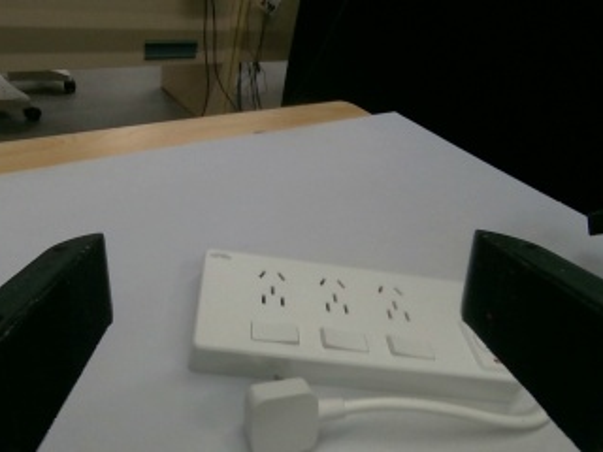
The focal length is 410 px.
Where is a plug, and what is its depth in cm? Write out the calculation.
Location: (279, 400)
Endpoints: (245, 415), (317, 415)
Apparent size = 317 - 245 = 72 px
True size ≈ 3.7 cm
Depth = focal length · true size / apparent size = 410 · 3.7 / 72 = 21.1 cm
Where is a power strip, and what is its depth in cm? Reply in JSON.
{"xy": [326, 324], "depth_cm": 26.3}
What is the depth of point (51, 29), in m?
1.247
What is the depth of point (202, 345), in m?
0.236
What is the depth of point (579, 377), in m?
0.069
